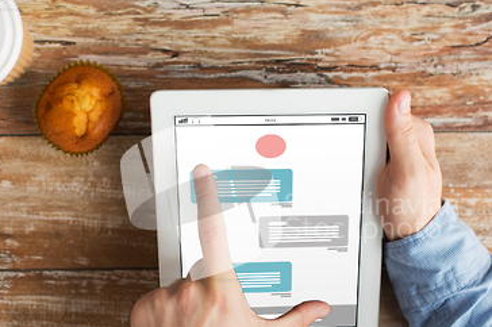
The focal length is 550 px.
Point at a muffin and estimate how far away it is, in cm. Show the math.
Location: (80, 108)
Edges: (56, 145), (103, 69)
Apparent size = √((103 − 56)² + (145 − 69)²) = 89 px
Real size ≈ 6.9 cm
Distance = focal length × real size ÷ apparent size = 550 × 6.9 ÷ 89 = 42.6 cm
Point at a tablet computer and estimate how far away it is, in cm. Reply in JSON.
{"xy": [279, 196], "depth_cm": 44.6}
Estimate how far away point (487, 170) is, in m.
0.492
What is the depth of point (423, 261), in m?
0.454
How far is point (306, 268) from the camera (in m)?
0.459
